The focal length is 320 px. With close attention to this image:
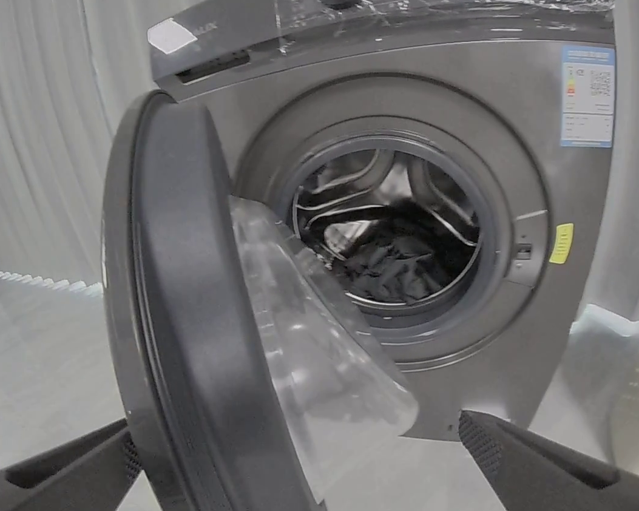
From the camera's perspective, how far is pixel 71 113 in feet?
3.233

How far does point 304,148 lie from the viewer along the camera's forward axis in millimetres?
396

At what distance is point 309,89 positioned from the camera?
13.81 inches

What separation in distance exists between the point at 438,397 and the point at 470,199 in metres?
0.367

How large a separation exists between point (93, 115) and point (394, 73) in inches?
46.30

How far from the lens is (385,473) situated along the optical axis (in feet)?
1.860

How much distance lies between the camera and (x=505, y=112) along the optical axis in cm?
29.8

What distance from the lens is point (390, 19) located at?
283 mm

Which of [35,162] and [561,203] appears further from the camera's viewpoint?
[35,162]

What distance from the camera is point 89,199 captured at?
1177 millimetres

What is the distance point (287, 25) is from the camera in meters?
0.311

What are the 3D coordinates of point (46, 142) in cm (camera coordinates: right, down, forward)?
(-125.7, -52.8, 110.9)

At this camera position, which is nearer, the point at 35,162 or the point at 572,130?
the point at 572,130

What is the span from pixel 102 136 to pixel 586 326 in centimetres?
177.5

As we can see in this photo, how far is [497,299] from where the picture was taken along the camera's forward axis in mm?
412

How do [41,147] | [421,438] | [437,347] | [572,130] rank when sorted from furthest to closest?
[41,147]
[421,438]
[437,347]
[572,130]

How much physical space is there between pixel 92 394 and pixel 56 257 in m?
1.141

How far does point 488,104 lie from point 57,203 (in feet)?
5.855

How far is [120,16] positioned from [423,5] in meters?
1.040

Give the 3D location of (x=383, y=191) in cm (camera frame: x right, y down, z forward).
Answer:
(13.7, -13.6, 65.8)

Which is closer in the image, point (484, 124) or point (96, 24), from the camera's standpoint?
point (484, 124)

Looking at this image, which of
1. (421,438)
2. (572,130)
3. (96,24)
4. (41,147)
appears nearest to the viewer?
(572,130)

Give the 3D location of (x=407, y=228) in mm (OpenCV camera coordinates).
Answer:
(176, -54, 620)
